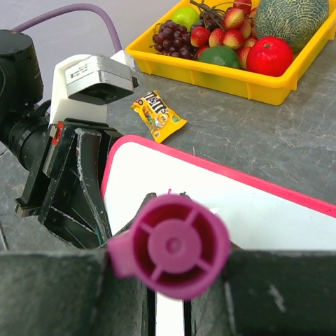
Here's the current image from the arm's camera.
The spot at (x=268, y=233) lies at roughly 0.17 meters from the camera.
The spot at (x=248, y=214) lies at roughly 0.17 meters from the camera.
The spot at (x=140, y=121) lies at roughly 0.53 meters from the camera.
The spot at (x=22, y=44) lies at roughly 0.24 meters from the camera.
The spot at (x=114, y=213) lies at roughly 0.23 meters from the camera.
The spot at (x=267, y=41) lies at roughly 0.44 meters from the camera.
